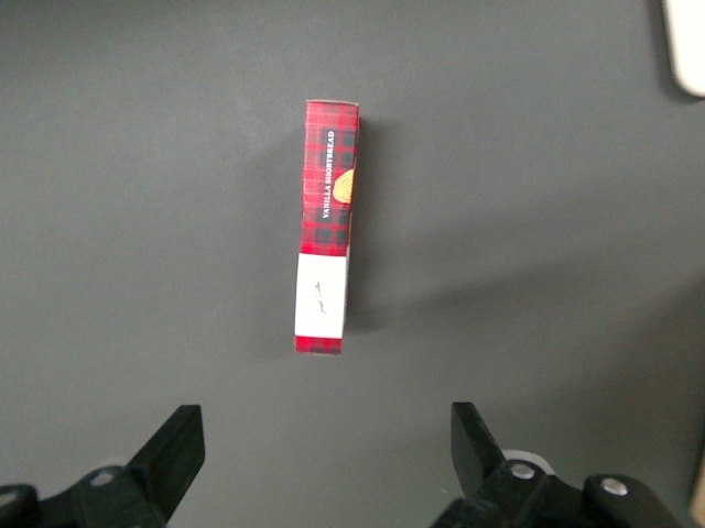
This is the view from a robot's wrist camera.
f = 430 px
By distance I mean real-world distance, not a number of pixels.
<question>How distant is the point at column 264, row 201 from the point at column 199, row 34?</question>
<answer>Roughly 168 mm</answer>
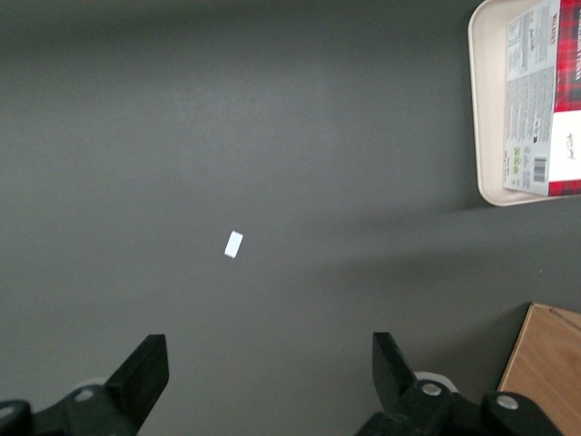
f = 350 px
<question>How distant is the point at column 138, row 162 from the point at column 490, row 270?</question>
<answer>Roughly 538 mm</answer>
